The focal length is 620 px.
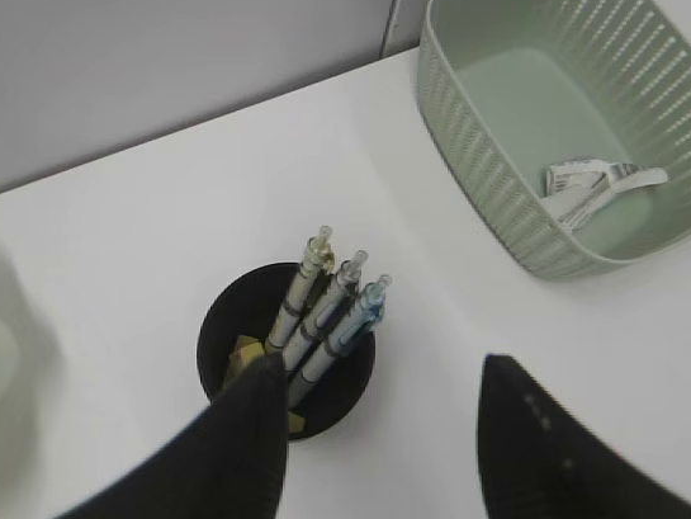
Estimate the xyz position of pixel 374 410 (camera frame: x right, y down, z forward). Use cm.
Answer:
(1.8, 9.2, 38.5)

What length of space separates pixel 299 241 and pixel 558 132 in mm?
218

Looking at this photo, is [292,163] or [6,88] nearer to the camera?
[6,88]

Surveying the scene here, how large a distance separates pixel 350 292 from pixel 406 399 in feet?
0.394

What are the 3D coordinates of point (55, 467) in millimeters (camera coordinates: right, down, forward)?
(-161, 116, 363)

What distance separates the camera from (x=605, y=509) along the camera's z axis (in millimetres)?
70

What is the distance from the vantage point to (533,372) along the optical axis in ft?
1.318

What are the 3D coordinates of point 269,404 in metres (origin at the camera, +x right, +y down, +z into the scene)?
(-0.012, 0.023, 0.102)

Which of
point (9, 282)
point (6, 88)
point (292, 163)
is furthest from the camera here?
point (292, 163)

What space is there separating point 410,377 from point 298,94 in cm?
22.0

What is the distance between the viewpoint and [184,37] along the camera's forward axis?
36.9 cm

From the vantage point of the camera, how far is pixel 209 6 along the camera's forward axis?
1.172 feet

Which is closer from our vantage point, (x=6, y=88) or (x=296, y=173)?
(x=6, y=88)

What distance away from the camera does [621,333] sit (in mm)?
416

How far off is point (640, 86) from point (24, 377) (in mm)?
446

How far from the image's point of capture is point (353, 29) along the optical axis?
44.7 cm

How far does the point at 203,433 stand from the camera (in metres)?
0.090

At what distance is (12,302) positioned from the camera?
0.390m

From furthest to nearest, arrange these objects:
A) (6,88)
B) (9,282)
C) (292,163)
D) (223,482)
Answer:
(292,163), (9,282), (6,88), (223,482)

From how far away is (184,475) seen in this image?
0.079 metres

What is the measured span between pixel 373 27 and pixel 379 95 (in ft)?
0.163

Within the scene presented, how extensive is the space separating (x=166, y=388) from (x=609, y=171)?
0.327 m

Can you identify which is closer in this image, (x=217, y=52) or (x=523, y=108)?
(x=217, y=52)
